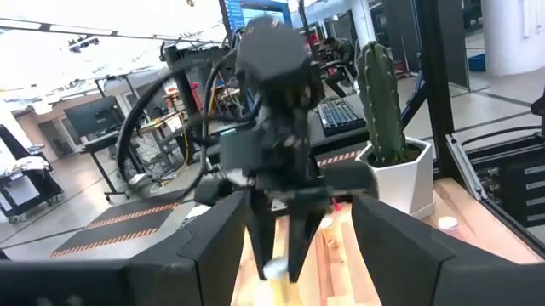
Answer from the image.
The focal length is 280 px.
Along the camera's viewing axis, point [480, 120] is 2680 millimetres out.
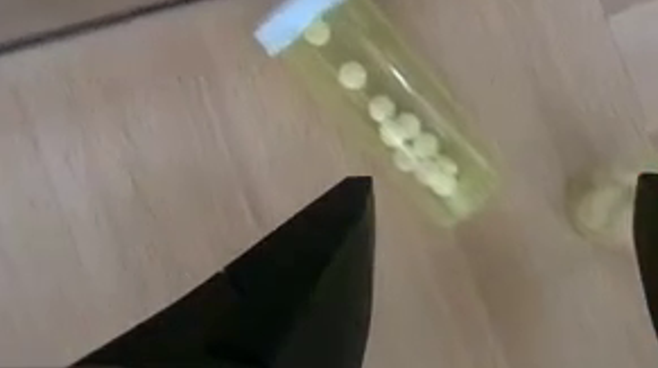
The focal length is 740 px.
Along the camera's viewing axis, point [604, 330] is 191 millimetres out.
